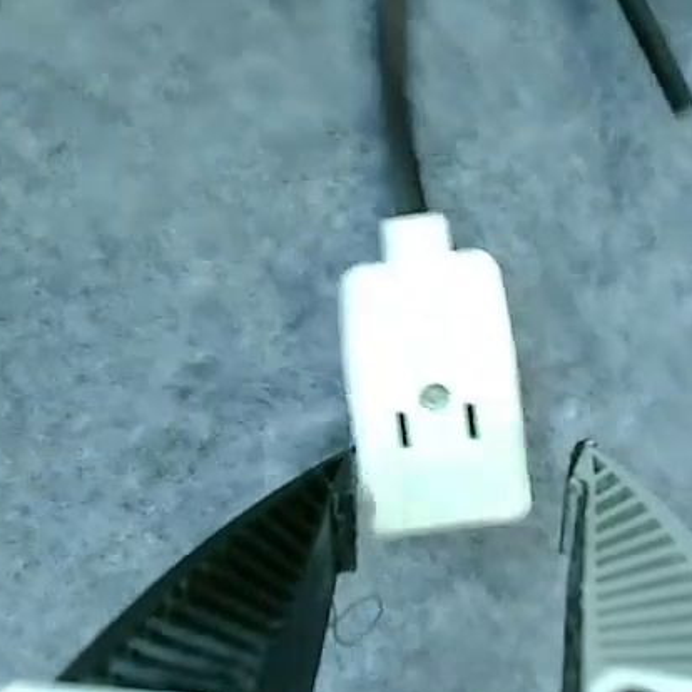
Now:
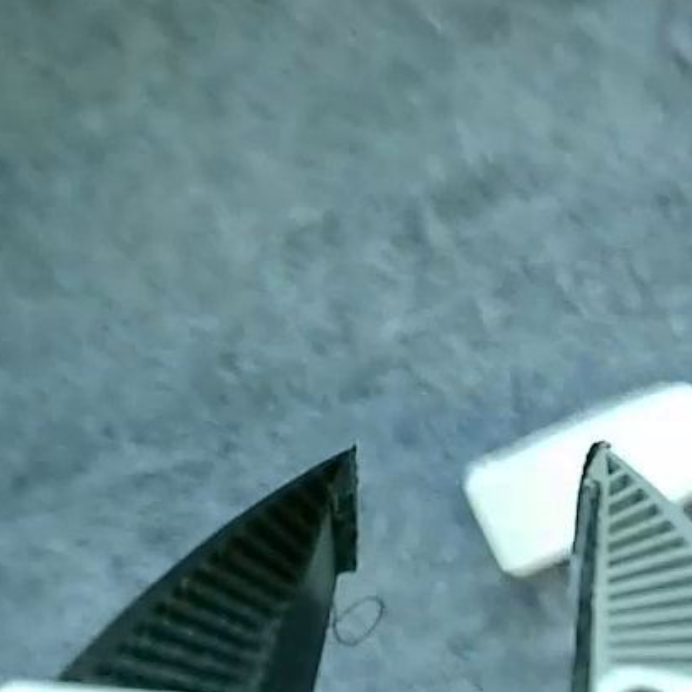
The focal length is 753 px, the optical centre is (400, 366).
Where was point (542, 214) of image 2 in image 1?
[68, 4]
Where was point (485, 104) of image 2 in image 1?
out of view
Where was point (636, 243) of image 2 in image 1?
[182, 14]
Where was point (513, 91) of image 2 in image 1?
out of view
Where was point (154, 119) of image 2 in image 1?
out of view
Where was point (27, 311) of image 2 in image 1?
out of view
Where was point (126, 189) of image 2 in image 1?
out of view
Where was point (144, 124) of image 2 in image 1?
out of view
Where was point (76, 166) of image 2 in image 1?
out of view
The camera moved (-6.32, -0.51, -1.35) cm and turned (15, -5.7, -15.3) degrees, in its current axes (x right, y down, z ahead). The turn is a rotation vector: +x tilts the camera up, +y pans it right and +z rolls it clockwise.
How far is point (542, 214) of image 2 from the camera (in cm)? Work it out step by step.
Match in image 1: (68, 4)
Lens distortion: small
Without the rotation = (68, 4) rotated by (-15, 5.7, 15.3) degrees = (248, 175)
Parallax in x = 248 − 542 = -294 px
Pixels from centre = 248 − 400 = -152 px
Depth = (focal length × move right − pixels from centre × move ahead) / parallax = (753 × (-6.32) − (-152) × (-1.35)) / (-294) = (-4758.96 − 205.2) / (-294) = -4964.16 / (-294) = 16.9 cm
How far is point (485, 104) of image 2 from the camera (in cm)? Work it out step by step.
Match in image 1: out of view, so can't triangulate
Estimated depth ≈ 17.3 cm
